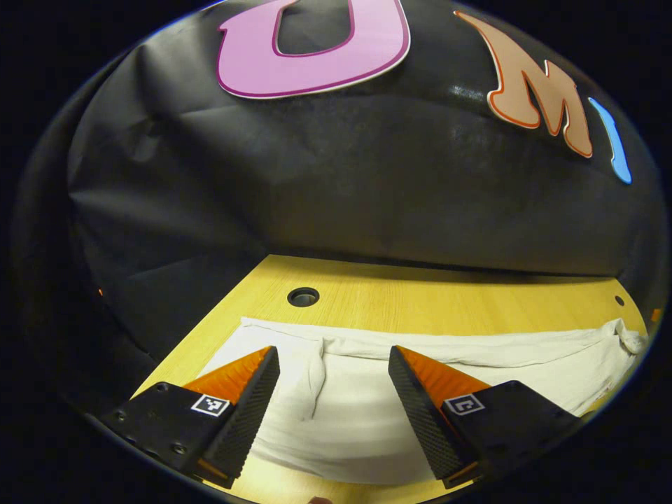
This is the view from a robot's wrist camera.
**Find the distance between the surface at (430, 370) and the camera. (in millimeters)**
About 97 mm from the camera.

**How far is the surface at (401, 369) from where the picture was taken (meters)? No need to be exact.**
It's 0.11 m away.

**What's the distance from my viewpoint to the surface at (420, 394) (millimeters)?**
About 77 mm from the camera.

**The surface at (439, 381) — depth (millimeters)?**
Maybe 85 mm.

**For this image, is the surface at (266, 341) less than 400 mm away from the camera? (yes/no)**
Yes

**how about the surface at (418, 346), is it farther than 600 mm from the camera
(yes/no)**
No

